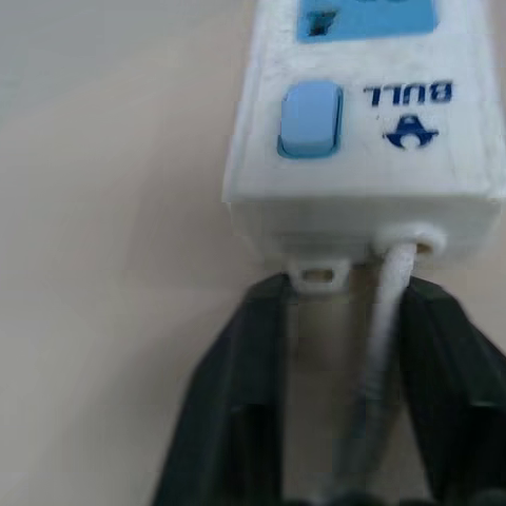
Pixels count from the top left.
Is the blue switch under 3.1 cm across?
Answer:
Yes.
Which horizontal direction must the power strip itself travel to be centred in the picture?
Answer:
left
